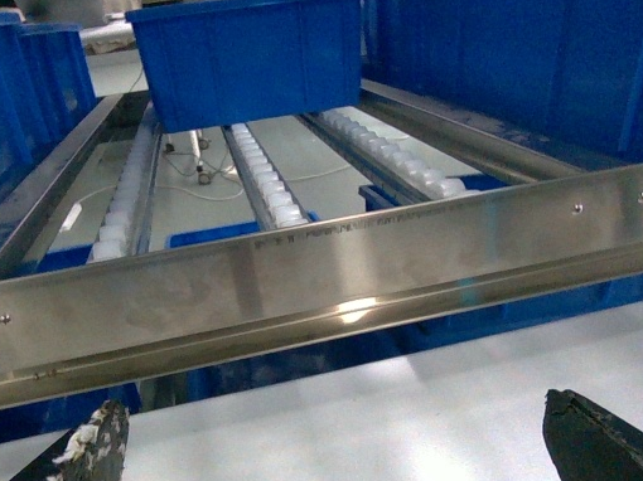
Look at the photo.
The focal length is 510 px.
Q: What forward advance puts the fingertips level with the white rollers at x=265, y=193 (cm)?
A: 40.1
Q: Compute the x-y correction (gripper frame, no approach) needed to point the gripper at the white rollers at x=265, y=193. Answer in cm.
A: 3.5 to the left, then 9.5 down
